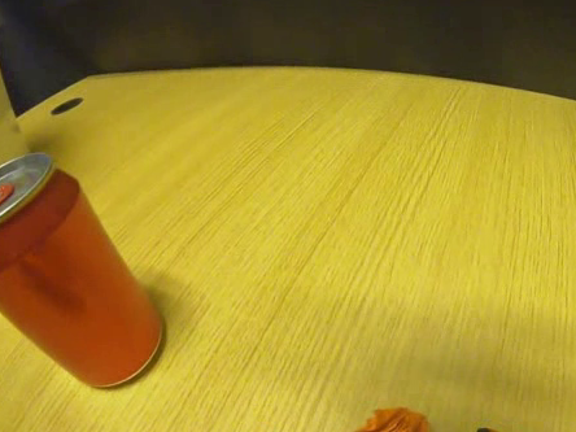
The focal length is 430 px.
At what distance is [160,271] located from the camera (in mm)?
245

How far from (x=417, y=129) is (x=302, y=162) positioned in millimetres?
108

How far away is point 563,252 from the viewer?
201mm

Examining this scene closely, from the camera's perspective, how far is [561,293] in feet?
0.587

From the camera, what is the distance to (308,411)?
6.19 inches

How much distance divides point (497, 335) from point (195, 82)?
50.5 centimetres

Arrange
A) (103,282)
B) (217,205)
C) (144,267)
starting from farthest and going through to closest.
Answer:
1. (217,205)
2. (144,267)
3. (103,282)

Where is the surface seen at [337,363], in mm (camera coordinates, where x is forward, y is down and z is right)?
(174, 75, 21)

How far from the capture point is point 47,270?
136 millimetres

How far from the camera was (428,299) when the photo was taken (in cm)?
19.5

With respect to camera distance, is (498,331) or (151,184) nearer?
(498,331)

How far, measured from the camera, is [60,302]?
144 millimetres

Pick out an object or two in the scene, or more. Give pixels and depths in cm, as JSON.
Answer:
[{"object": "tabletop", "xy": [456, 221], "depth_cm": 23.8}]

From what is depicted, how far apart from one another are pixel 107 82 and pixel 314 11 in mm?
400

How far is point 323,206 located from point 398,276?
81mm

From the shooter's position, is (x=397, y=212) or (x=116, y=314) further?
(x=397, y=212)

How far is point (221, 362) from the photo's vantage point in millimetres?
185

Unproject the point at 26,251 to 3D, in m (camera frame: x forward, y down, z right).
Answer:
(0.127, 0.011, -0.095)
